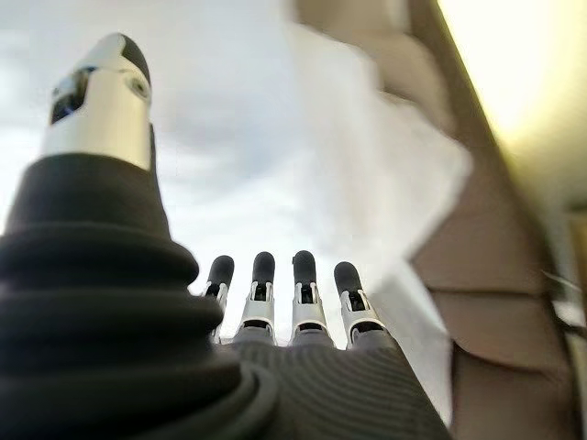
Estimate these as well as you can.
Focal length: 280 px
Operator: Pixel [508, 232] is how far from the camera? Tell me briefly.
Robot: It's roughly 38.0 centimetres from the lens.
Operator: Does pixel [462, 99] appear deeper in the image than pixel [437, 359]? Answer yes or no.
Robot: No
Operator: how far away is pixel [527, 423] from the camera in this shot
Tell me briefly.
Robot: I'd estimate 49.3 centimetres.
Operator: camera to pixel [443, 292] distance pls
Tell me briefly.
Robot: Around 48.9 centimetres.
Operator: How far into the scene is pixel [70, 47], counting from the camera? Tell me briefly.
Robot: It's about 22.8 centimetres away.
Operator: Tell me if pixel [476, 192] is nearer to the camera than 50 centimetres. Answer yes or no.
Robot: Yes
